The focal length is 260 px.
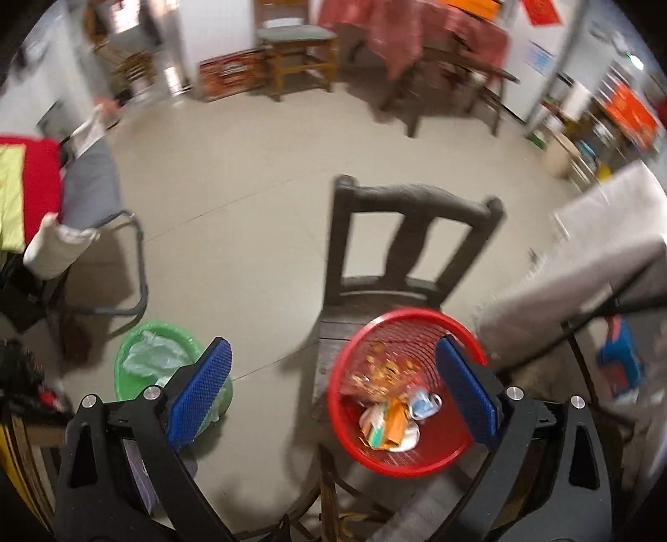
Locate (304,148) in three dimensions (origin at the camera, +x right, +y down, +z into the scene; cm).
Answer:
(-13.2, -53.4, 106.1)

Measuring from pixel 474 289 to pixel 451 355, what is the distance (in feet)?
2.799

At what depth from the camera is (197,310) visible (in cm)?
69.7

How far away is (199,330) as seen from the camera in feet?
2.197

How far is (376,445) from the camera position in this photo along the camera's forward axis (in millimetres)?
264

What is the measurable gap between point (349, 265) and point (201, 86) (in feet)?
4.995

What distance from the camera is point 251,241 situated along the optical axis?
819 millimetres

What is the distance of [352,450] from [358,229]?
2.409 ft

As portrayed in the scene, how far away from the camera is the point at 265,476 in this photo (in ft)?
1.669

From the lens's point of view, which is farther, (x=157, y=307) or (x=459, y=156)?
(x=459, y=156)

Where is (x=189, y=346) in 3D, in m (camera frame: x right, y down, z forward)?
(-0.282, 0.153, 0.425)

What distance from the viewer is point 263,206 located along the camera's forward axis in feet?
2.917

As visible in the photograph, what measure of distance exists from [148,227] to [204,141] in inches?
21.42

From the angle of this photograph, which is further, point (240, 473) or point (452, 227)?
point (452, 227)

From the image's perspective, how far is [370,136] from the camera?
1.144 meters

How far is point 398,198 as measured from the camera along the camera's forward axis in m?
0.305

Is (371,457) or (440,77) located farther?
(440,77)

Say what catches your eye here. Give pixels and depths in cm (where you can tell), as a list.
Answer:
- green-lined bin [156, 361]: 42.3 cm
- red mesh basket [452, 457]
- dark wooden chair [411, 234]: 35.5 cm
- folding chair [96, 200]
